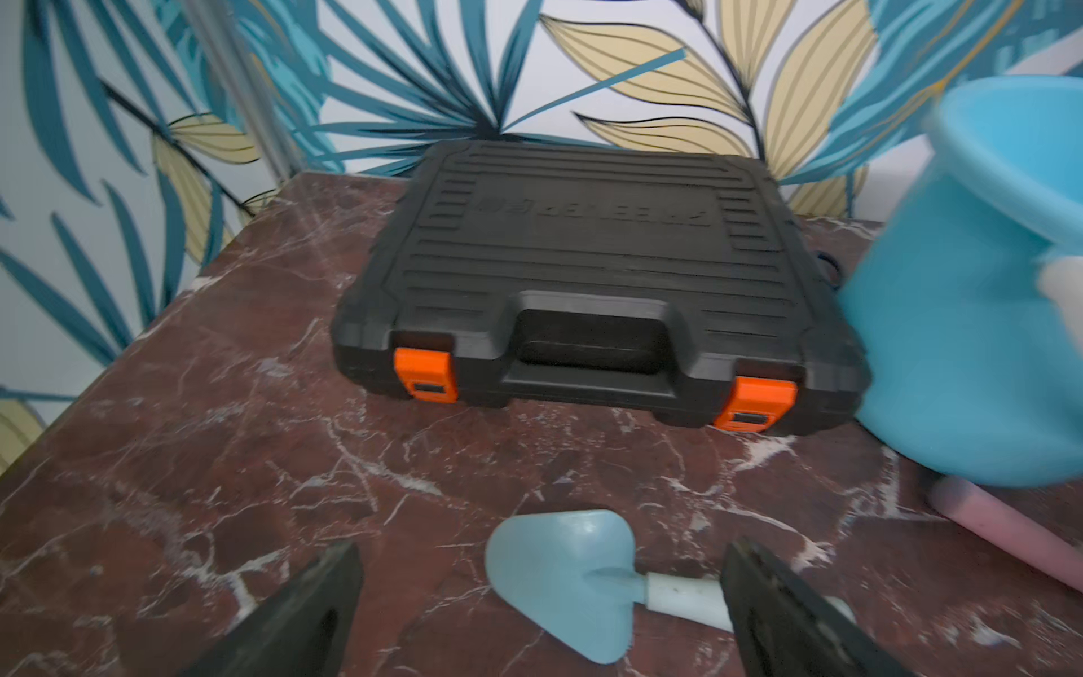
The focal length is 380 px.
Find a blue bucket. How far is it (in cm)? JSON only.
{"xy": [949, 328], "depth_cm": 21.8}
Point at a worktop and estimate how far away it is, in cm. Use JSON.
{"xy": [234, 439], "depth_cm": 28.7}
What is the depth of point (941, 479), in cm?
25.5
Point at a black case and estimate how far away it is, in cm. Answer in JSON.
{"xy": [585, 263], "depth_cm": 29.3}
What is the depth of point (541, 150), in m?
0.40
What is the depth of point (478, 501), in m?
0.26
